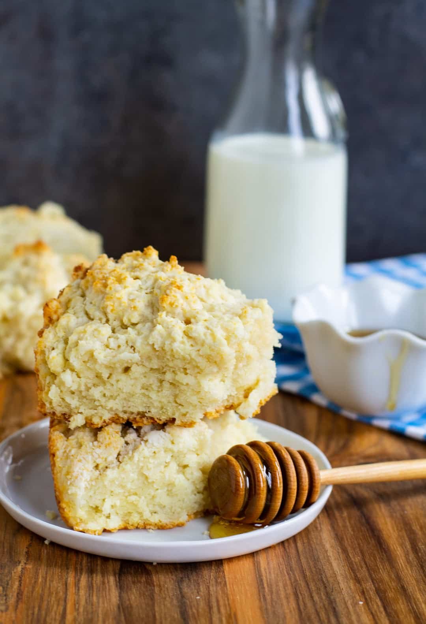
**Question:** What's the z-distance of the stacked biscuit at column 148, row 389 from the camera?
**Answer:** About 19.2 inches.

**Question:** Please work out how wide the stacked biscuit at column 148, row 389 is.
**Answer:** I'd say 3.9 inches.

